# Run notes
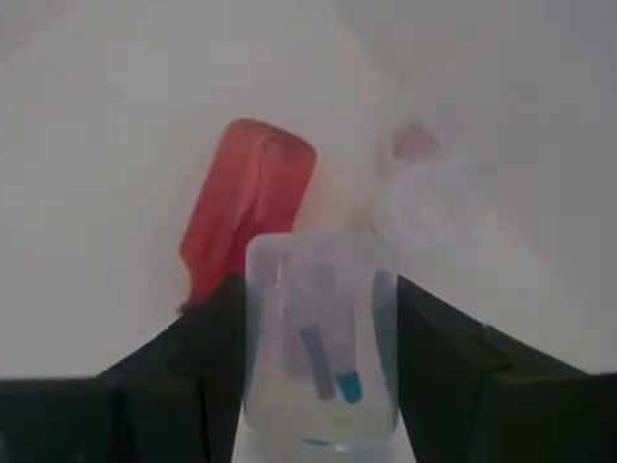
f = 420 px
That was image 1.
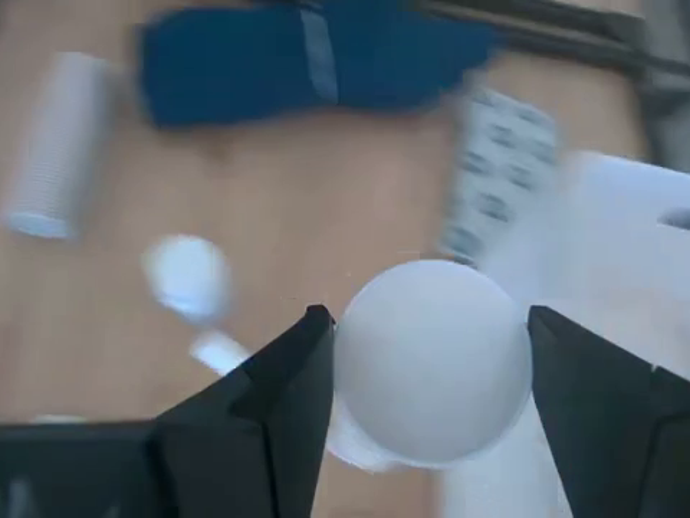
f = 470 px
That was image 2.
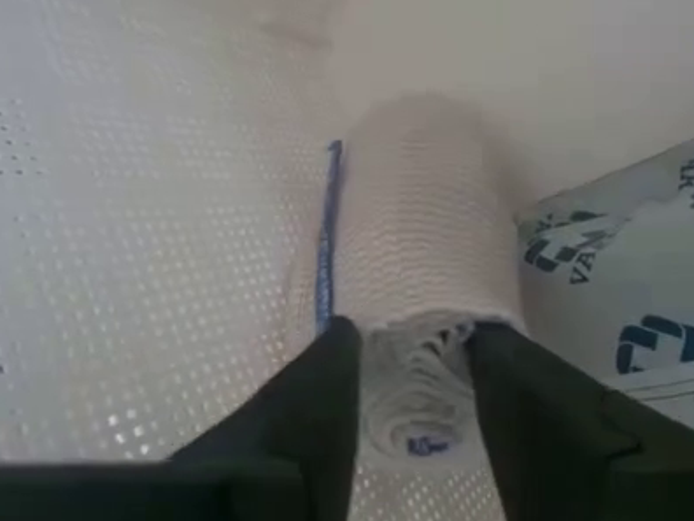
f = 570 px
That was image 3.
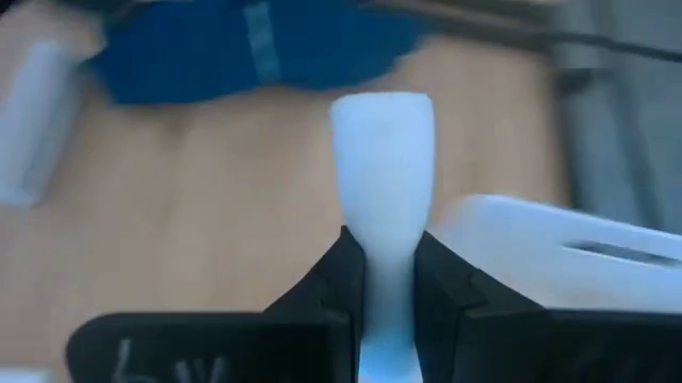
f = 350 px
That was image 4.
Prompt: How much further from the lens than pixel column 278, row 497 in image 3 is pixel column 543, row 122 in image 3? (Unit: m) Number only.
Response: 0.144

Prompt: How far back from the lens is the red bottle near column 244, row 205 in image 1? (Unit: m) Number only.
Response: 0.157

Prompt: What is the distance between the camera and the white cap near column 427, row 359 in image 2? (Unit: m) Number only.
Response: 0.098

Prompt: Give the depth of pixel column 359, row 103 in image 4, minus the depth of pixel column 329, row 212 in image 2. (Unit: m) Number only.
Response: -0.362

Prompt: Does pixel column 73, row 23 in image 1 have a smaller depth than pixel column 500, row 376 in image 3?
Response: No

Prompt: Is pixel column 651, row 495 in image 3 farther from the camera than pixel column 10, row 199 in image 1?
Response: No

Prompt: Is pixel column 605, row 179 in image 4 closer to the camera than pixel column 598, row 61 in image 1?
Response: No

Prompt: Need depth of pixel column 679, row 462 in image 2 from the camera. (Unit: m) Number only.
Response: 0.050

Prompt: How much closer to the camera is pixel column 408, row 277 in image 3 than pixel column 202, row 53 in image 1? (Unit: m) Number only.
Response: 0.107

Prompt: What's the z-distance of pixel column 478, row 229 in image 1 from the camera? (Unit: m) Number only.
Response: 0.210

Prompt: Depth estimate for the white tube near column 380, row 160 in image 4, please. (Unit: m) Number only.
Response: 0.090

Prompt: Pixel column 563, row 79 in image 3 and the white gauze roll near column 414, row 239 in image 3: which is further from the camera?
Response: pixel column 563, row 79 in image 3

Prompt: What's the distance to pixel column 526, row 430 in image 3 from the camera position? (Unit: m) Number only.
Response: 0.079

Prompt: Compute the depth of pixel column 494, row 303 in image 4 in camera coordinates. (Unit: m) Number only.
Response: 0.061

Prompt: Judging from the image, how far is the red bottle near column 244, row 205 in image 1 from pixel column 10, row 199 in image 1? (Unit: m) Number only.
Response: 0.134

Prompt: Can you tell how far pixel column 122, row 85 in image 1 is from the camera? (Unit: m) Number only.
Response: 0.205

